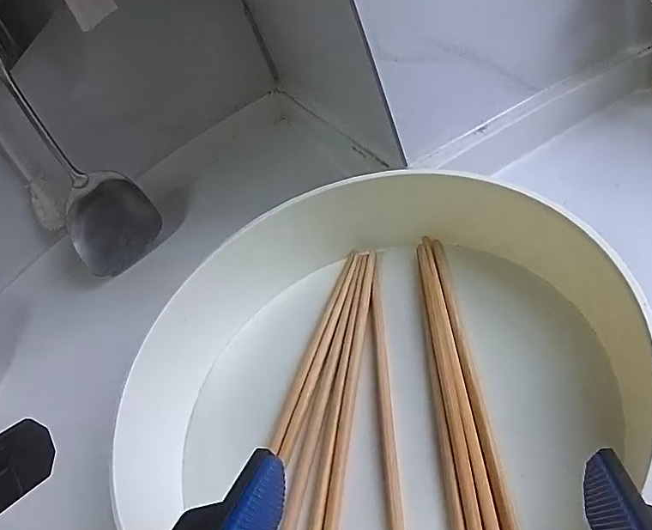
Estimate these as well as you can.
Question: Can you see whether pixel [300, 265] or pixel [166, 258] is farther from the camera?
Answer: It would be pixel [166, 258].

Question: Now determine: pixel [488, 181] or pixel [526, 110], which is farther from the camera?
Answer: I think pixel [526, 110].

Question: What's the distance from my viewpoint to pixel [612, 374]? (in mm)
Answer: It's about 246 millimetres away.

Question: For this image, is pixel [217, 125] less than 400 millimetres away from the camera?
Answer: no

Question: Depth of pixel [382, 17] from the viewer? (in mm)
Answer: Roughly 314 millimetres.

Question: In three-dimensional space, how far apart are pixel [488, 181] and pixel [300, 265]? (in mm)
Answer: Estimated: 144 millimetres.

